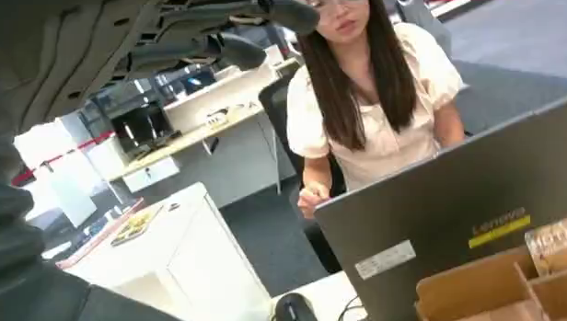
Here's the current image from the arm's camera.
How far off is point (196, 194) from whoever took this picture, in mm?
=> 574 millimetres.
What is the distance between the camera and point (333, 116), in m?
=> 0.804 metres or so.
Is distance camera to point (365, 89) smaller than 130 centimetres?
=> yes
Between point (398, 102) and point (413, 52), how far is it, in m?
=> Roughly 0.103 metres in a straight line.
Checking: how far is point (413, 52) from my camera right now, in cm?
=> Roughly 76.8 centimetres.
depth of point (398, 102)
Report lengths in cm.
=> About 77.1 centimetres.
